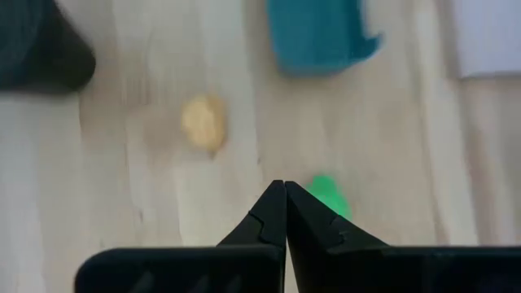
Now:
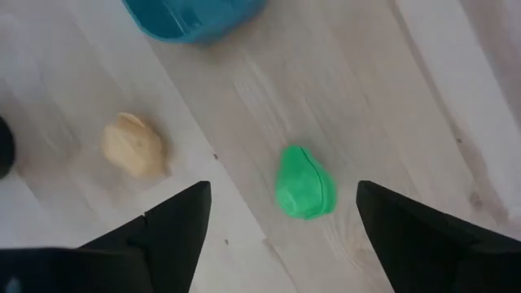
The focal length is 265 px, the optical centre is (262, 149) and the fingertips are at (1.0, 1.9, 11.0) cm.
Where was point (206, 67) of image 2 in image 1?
[281, 92]
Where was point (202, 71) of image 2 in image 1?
[277, 93]
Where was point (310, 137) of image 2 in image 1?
[337, 175]
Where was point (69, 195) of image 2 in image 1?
[113, 139]
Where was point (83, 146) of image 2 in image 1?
[152, 104]
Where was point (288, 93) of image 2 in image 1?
[333, 137]
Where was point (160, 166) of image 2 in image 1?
[211, 149]
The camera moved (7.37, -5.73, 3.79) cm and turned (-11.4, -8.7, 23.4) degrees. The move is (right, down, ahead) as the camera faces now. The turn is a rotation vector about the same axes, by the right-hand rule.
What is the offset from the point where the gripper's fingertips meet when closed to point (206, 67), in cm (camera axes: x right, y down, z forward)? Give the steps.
Match in image 1: (281, 92)
Lens distortion: small
Without the rotation = (281, 92) rotated by (11.4, 8.7, -23.4) degrees = (286, 22)
Shift in x = 286 − 206 = 80 px
Pixels from centre = 286 − 262 = 24 px
Depth = (focal length × move right − pixels from centre × move ahead) / shift = (265 × 7.37 − 24 × 3.79) / 80 = (1953.05 − 90.96) / 80 = 1862.09 / 80 = 23.3 cm
Right of the camera = (x − centre x) × depth / focal length = (206 − 262) × 23.3 / 265 = -4.9 cm
Down from the camera = (y − centre y) × depth / focal length = (67 − 149) × 23.3 / 265 = -7.2 cm
From the fingertips = (right, down, depth) − fingertips = (-4.9, -7.2, 23.3) − (1.0, 1.9, 11.0) = (-5.9, -9.1, 12.3) cm
Between the fingers? no
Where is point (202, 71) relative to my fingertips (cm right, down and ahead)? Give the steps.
Match in image 1: (277, 93)
Lens distortion: small
Without the rotation = (277, 93) rotated by (11.4, 8.7, -23.4) degrees = (282, 25)
Shift in x = 282 − 202 = 80 px
Pixels from centre = 282 − 262 = 20 px
Depth = (focal length × move right − pixels from centre × move ahead) / shift = (265 × 7.37 − 20 × 3.79) / 80 = (1953.05 − 75.8) / 80 = 1877.25 / 80 = 23.5 cm
Right of the camera = (x − centre x) × depth / focal length = (202 − 262) × 23.5 / 265 = -5.3 cm
Down from the camera = (y − centre y) × depth / focal length = (71 − 149) × 23.5 / 265 = -6.9 cm
From the fingertips = (right, down, depth) − fingertips = (-5.3, -6.9, 23.5) − (1.0, 1.9, 11.0) = (-6.3, -8.8, 12.5) cm
Between the fingers? no
